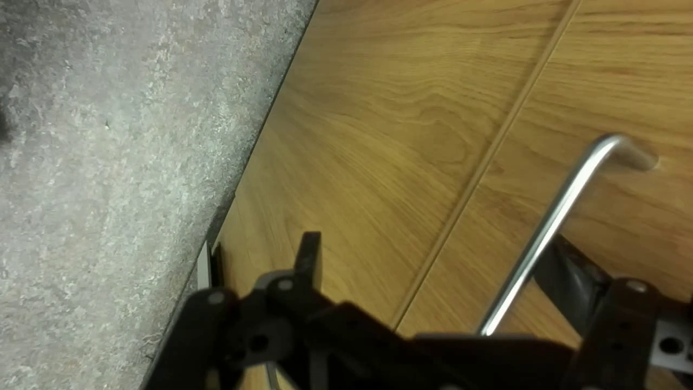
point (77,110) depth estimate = 28 in
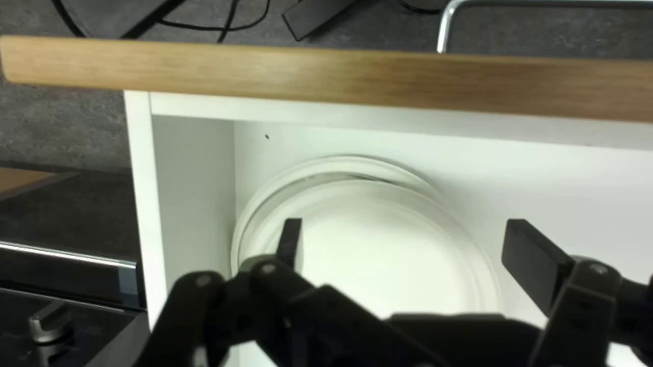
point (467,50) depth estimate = 34 in
